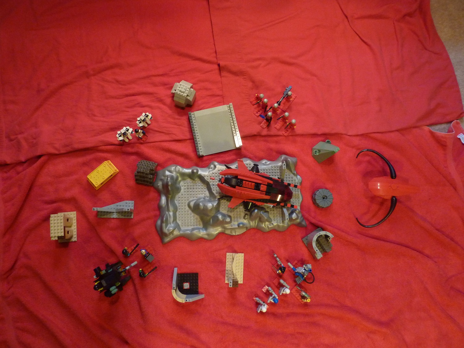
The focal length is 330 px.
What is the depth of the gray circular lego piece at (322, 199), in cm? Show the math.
Endpoints: (312, 198), (333, 198)
Real span ≈ 5.8 cm
Span in pixels = 333 - 312 = 21 px
Depth = focal length · real span / span in pixels = 330 · 5.8 / 21 = 91.1 cm
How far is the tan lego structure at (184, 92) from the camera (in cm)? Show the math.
Endpoints: (183, 80), (183, 107)
Real span ≈ 7.9 cm
Span in pixels = 107 - 80 = 27 px
Depth = focal length · real span / span in pixels = 330 · 7.9 / 27 = 96.6 cm
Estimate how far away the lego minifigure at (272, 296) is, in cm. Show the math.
Endpoints: (266, 285), (274, 302)
Real span ≈ 4.9 cm
Span in pixels = √((274 - 266)² + (302 - 285)²) = 19 px
Depth = focal length · real span / span in pixels = 330 · 4.9 / 19 = 85.1 cm
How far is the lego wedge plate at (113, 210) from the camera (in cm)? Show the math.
Endpoints: (92, 209), (133, 209)
Real span ≈ 11.0 cm
Span in pixels = 133 - 92 = 41 px
Depth = focal length · real span / span in pixels = 330 · 11.0 / 41 = 88.5 cm
